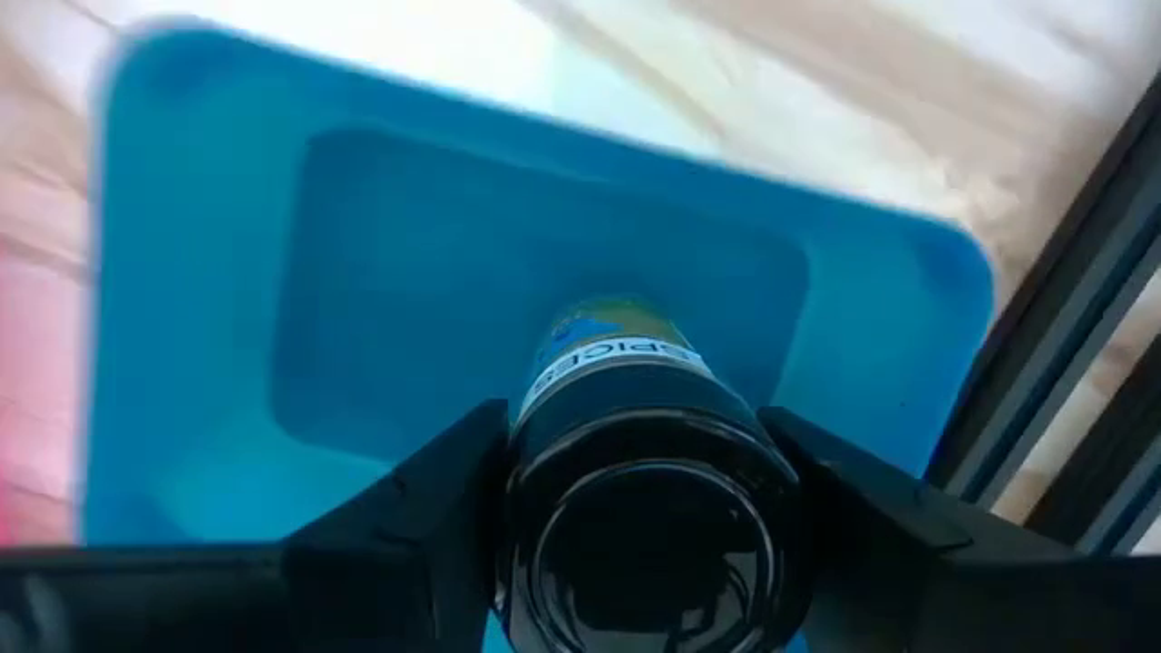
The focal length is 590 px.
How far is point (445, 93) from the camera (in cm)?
17.5
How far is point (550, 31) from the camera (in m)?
0.173
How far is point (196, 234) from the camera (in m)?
0.182
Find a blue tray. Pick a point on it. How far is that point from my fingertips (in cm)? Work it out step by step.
Where the fingertips would meet: pixel (639, 431), depth: about 10.9 cm
Blue tray: pixel (360, 224), depth: about 18.4 cm
Forward = object depth - fingertip depth = 18.4 - 10.9 = 7.5 cm
Right of the fingertips: about -8.0 cm
Down from the fingertips: about -5.2 cm
Straight-line distance = sqrt(forward^2 + right^2 + down^2) = sqrt(7.5^2 + (-8.0)^2 + (-5.2)^2) = 12.1 cm
